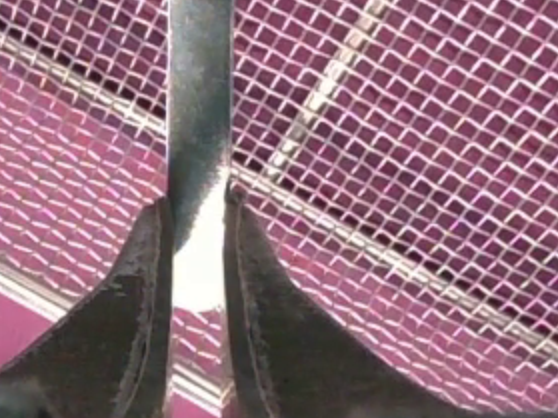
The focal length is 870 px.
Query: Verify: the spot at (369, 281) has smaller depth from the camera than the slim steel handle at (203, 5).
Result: No
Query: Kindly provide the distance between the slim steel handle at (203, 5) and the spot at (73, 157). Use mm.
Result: 133 mm
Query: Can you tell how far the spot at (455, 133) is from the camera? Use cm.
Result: The depth is 22.5 cm.
